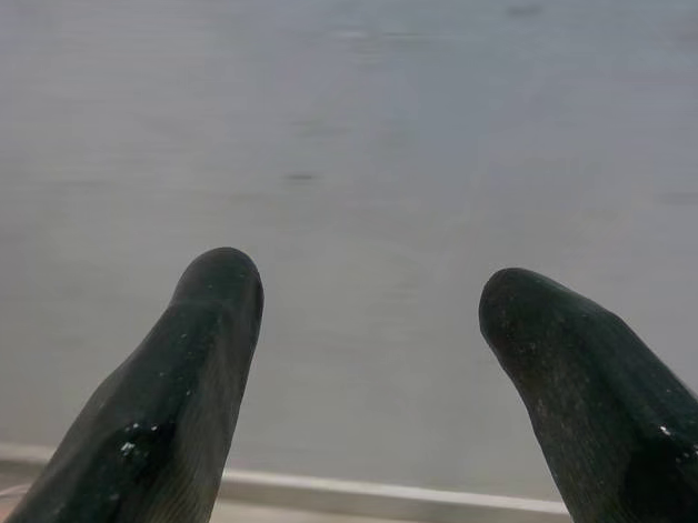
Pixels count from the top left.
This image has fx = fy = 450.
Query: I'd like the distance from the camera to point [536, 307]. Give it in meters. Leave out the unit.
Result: 0.086
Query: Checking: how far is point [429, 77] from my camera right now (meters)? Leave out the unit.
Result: 0.429
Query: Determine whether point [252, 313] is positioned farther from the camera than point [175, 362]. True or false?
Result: true
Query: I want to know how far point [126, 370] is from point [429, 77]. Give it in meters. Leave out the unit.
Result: 0.427
